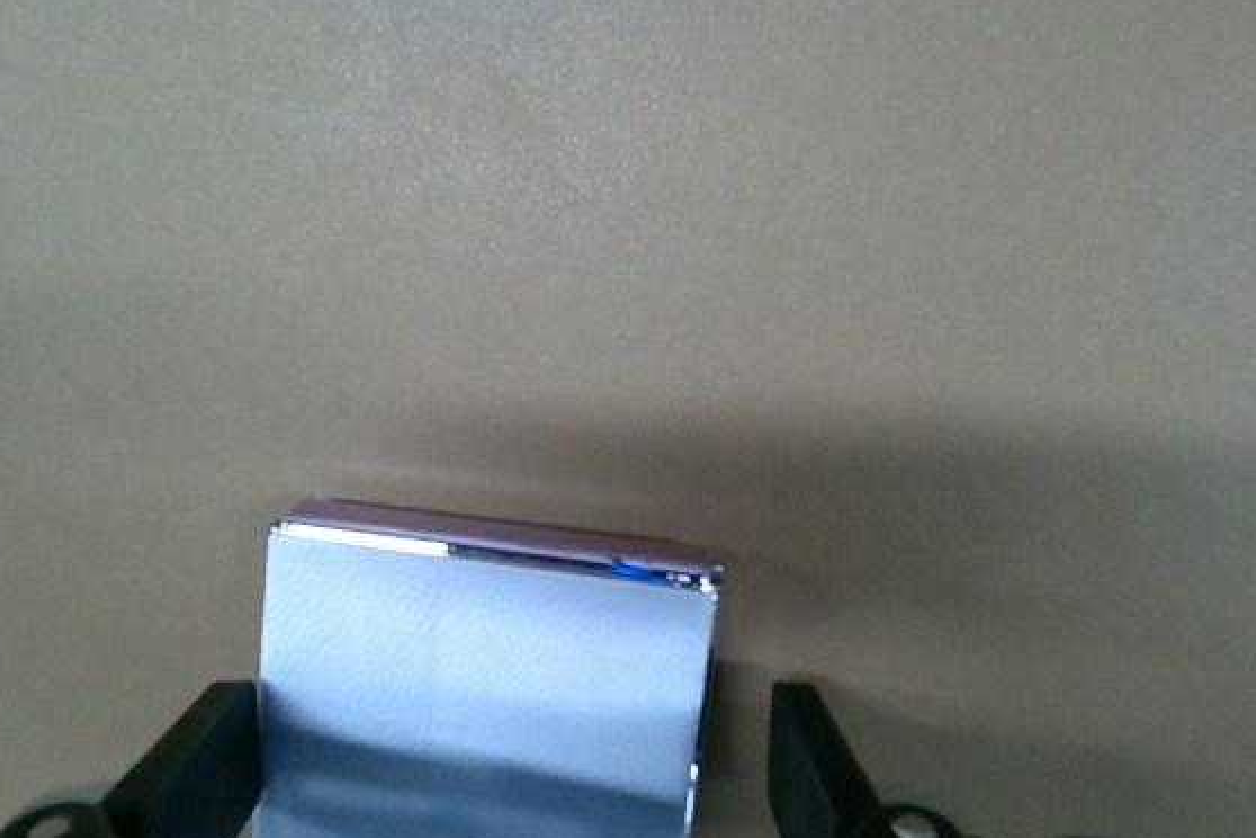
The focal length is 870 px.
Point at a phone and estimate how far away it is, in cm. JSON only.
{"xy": [482, 688], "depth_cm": 14.0}
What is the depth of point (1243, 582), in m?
0.140
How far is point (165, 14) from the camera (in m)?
0.152
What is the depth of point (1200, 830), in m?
0.145
